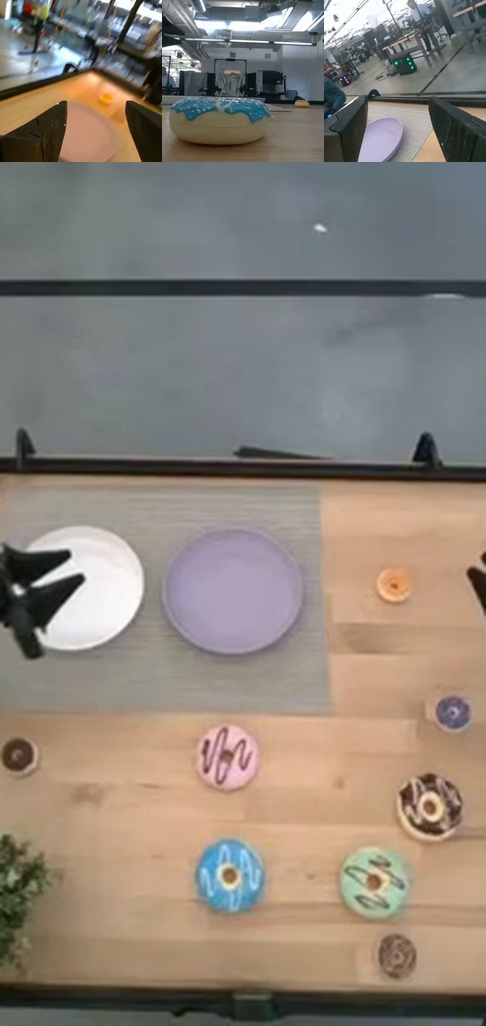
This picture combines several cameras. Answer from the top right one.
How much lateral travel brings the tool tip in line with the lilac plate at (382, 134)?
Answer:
2.2 centimetres left.
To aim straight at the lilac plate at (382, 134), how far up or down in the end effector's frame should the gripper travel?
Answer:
Should be 25.7 centimetres down.
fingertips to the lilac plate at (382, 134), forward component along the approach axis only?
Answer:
Close to 26.8 centimetres.
